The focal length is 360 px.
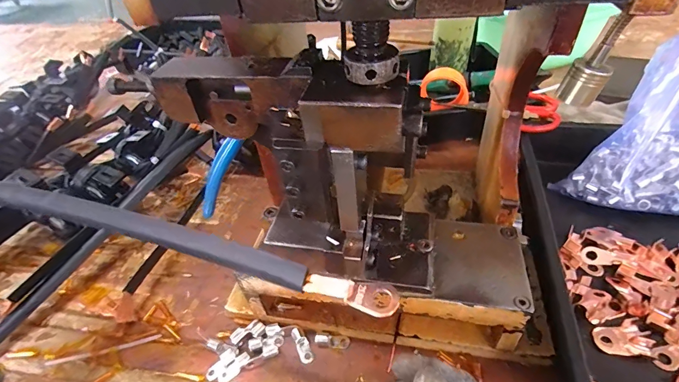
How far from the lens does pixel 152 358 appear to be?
13.72 inches

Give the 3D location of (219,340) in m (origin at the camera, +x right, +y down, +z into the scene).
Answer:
(-0.117, 0.145, 0.348)

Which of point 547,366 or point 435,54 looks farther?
point 435,54

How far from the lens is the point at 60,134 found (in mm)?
629

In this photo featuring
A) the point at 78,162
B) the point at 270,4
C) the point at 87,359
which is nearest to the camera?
the point at 270,4

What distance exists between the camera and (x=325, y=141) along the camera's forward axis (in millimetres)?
202

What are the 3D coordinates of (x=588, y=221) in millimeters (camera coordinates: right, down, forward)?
(298, 37, 431)

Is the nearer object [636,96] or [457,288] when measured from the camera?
[457,288]

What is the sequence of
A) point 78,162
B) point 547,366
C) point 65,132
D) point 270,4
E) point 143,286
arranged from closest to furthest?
point 270,4
point 547,366
point 143,286
point 78,162
point 65,132

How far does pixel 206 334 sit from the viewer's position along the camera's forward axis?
35.6 centimetres

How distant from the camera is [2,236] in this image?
1.475 feet

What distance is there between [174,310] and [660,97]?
0.56 meters

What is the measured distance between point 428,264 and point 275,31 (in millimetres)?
245

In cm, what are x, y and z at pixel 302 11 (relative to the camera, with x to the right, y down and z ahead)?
(-1.7, -8.1, 16.3)

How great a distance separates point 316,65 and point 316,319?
23.9 centimetres

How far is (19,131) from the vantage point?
1.973 ft

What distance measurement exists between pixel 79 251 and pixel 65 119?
0.34 meters

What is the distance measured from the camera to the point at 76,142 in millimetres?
660

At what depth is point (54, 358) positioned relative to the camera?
0.35 metres

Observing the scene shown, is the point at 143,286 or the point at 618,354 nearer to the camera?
the point at 618,354

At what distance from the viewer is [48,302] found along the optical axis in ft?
1.32

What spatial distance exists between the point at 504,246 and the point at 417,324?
10.6cm

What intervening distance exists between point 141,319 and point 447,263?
12.64 inches
